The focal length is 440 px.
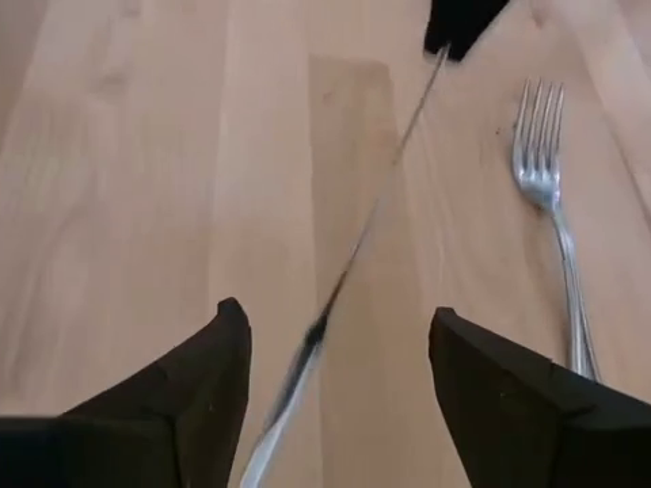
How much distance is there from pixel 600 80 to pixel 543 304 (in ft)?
0.561

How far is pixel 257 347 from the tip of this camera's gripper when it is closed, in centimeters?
7.6

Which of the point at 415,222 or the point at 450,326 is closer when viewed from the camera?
the point at 450,326

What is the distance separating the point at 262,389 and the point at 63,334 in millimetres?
79

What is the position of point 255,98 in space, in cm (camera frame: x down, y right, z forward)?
(-7.5, -3.6, 22.6)

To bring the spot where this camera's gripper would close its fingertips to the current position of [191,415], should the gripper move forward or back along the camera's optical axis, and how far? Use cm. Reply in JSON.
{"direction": "back", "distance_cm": 5.0}

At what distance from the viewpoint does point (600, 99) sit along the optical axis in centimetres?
28.0

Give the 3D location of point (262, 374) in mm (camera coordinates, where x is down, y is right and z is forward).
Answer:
(51, -25, 171)

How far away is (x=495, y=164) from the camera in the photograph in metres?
0.241

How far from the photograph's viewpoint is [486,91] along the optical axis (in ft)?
0.862

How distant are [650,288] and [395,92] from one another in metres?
0.167

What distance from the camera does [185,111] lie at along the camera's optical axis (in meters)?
0.214

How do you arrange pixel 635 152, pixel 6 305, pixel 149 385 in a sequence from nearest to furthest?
pixel 149 385, pixel 6 305, pixel 635 152

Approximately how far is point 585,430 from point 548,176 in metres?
0.214

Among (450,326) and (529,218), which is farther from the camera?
(529,218)

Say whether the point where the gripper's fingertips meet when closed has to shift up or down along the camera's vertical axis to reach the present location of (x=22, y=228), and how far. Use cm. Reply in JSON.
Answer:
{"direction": "up", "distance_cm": 2.7}

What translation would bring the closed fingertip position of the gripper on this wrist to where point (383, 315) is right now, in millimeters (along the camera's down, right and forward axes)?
(11, 19, 82)

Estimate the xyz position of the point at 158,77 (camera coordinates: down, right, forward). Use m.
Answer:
(-0.084, -0.085, 0.219)

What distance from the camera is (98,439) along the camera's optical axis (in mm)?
38

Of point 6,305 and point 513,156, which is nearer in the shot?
point 6,305

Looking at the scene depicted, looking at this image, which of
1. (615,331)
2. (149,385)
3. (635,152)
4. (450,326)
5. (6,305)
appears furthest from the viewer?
(635,152)

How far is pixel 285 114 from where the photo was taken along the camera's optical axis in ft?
0.739

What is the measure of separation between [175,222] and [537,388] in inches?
6.27

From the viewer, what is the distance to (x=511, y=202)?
232mm

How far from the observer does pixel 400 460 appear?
6.63 inches

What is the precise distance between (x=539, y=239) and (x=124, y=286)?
19.7cm

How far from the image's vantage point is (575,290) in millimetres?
217
